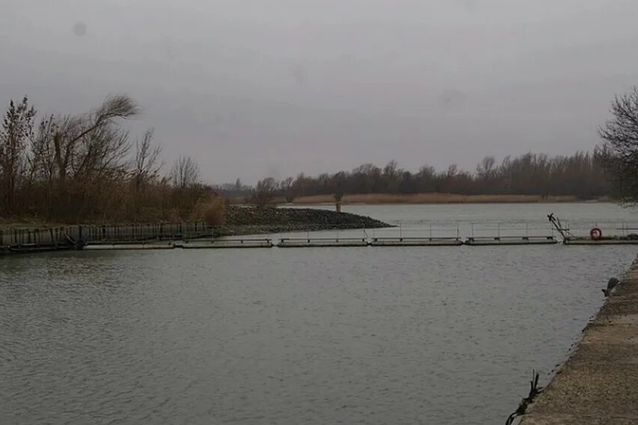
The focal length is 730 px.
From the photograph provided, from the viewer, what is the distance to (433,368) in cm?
1166

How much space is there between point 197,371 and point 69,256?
94.1ft

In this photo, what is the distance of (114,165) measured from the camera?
5356 cm

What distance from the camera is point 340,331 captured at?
15238 millimetres

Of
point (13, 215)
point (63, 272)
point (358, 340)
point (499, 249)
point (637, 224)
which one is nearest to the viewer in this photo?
point (358, 340)

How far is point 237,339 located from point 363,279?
11504 mm

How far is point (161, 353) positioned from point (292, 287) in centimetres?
1050

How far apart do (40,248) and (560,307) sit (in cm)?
3217

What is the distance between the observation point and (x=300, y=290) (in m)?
22.9

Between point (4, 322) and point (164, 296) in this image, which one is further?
point (164, 296)

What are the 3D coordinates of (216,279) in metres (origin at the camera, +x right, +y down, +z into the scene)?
(-3.74, 2.43, 26.62)

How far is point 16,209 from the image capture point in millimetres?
48212

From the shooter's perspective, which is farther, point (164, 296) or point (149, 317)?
point (164, 296)

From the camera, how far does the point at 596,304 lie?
18.0 m

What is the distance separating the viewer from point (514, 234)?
52.2 metres

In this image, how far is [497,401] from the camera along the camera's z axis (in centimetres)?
978

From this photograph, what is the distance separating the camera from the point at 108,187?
171ft

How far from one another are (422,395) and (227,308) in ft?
31.8

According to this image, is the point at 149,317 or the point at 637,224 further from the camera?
the point at 637,224

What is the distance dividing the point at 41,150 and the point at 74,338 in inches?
1570

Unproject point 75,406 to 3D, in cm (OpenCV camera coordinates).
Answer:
(-334, 266, 1007)

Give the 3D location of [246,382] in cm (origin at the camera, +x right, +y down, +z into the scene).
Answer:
(-110, 261, 1122)

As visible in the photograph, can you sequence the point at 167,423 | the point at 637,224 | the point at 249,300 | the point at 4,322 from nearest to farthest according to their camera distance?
1. the point at 167,423
2. the point at 4,322
3. the point at 249,300
4. the point at 637,224
